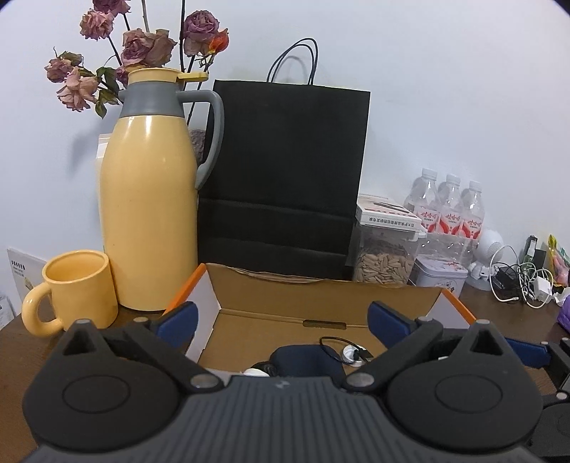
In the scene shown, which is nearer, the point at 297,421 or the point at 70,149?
the point at 297,421

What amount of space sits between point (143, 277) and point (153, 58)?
301 mm

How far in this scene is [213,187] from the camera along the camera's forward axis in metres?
0.42

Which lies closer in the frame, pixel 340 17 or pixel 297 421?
pixel 297 421

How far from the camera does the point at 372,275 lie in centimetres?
42.1

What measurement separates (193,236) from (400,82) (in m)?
0.48

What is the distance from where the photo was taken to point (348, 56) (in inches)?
16.66

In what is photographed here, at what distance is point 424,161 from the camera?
0.48m

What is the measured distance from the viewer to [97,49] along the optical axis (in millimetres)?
421

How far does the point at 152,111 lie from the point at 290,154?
213mm

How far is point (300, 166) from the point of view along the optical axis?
396mm

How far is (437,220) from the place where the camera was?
0.47 m

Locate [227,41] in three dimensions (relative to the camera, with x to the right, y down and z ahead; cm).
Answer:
(-6.8, -23.7, 25.3)

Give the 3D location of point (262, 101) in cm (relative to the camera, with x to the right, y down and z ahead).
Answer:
(-3.3, -21.3, 37.7)

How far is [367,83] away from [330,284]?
393 mm

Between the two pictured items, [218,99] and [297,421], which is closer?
[297,421]

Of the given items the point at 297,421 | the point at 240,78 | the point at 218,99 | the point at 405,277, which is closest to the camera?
the point at 297,421

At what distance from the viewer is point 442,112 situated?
1.442 ft

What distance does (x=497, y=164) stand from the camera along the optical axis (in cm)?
45.7

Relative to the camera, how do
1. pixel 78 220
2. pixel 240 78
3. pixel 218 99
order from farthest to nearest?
pixel 78 220 → pixel 240 78 → pixel 218 99

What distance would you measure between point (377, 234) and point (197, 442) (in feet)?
1.28

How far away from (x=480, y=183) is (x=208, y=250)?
57.3 centimetres

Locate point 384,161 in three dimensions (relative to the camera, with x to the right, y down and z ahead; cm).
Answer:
(20.1, -15.1, 48.8)
